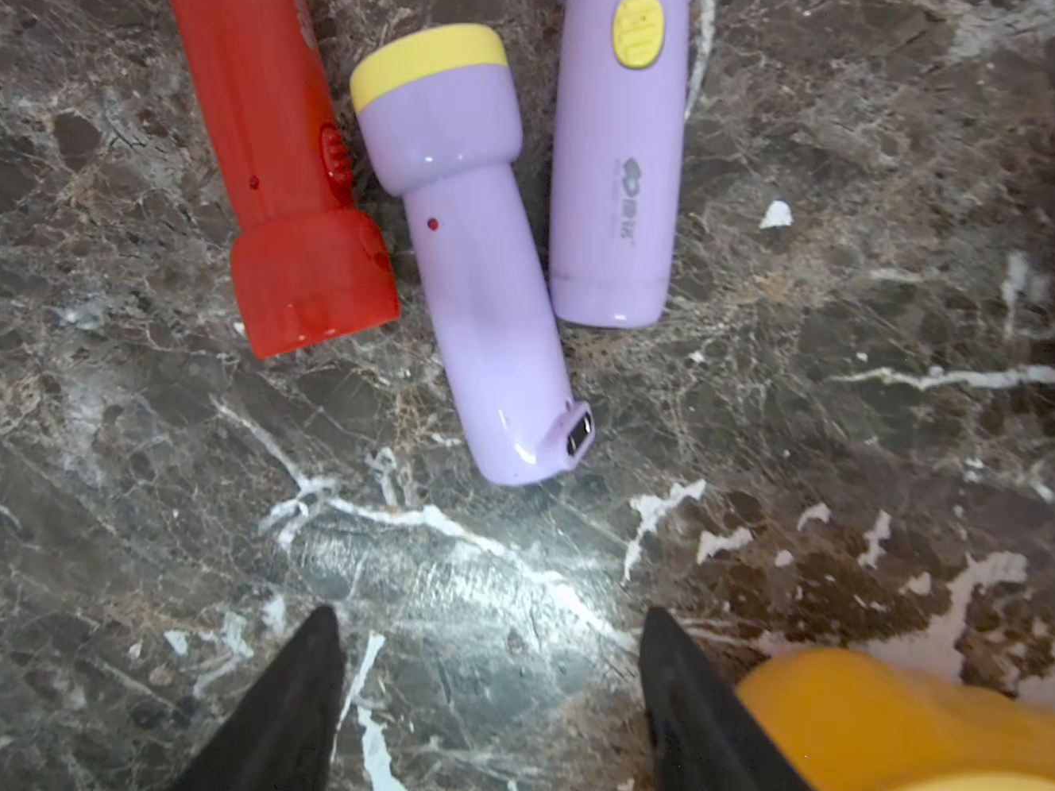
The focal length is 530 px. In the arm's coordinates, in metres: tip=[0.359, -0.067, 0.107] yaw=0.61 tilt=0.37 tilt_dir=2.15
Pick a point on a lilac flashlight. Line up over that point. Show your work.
Lilac flashlight: at (434, 97)
Going straight down, the gripper lands at: (489, 485)
Offset right in the picture ~ -0.014 m
Offset up in the picture ~ 0.101 m
Picture right, in the arm's axes = (cos(yaw), sin(yaw)) = (cos(0.61), sin(0.61)) = (0.820, 0.573)
Picture up, in the arm's axes = (-sin(yaw), cos(yaw)) = (-0.573, 0.820)
Move = offset right * picture right + offset up * picture up = -0.014 * (0.820, 0.573) + 0.101 * (-0.573, 0.820) = (-0.069, 0.075) m
Target = tip + move = (0.359, -0.067) + (-0.069, 0.075) = (0.290, 0.008) m
Distance to move = sqrt((-0.069)**2 + 0.075**2) = 0.102 m
Lined up before moving (within 0.02 m)? 0.102 >= 0.02, so no
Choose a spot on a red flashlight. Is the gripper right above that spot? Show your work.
Red flashlight: at (312, 279)
Going straight down, the gripper lands at: (489, 485)
Offset right in the picture ~ -0.048 m
Offset up in the picture ~ 0.058 m
Picture right, in the arm's axes = (cos(yaw), sin(yaw)) = (cos(0.61), sin(0.61)) = (0.820, 0.573)
Picture up, in the arm's axes = (-sin(yaw), cos(yaw)) = (-0.573, 0.820)
Move = offset right * picture right + offset up * picture up = -0.048 * (0.820, 0.573) + 0.058 * (-0.573, 0.820) = (-0.073, 0.020) m
Target = tip + move = (0.359, -0.067) + (-0.073, 0.020) = (0.286, -0.047) m
Distance to move = sqrt((-0.073)**2 + 0.020**2) = 0.076 m
Lined up (within 0.02 m)? 0.076 >= 0.02, so no
